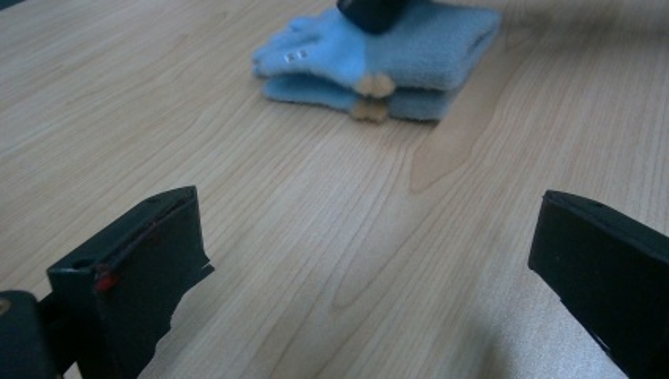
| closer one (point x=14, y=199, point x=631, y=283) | Point x=631, y=283. |
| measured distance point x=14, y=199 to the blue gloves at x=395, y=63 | 199 mm. |
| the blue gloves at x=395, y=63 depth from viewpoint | 163 mm. |
